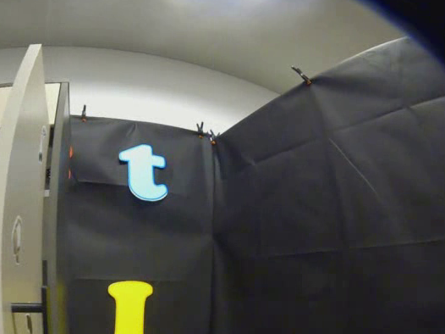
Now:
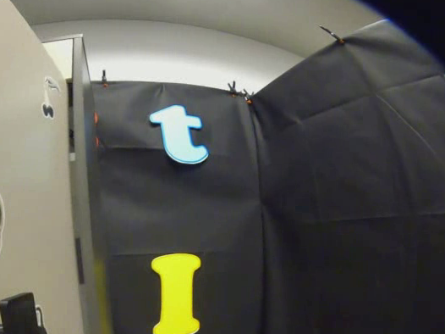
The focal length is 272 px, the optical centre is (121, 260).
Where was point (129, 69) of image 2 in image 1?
[108, 104]
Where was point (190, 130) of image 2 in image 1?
[154, 169]
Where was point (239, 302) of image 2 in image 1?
[188, 326]
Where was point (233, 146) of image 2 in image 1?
[193, 185]
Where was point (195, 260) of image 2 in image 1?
[148, 288]
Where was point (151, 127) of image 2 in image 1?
[119, 164]
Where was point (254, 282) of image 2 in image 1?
[202, 308]
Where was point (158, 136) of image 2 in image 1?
[124, 173]
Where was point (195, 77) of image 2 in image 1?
[167, 116]
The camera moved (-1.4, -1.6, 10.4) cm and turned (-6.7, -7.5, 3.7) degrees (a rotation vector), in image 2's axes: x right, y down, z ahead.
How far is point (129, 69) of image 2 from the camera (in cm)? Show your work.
Same point in image 1: (108, 104)
Lens distortion: too large to triangulate
Depth by eye ~ 92.1 cm
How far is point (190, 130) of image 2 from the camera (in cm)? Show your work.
Same point in image 1: (154, 169)
Lens distortion: too large to triangulate
Depth by eye ~ 88.7 cm
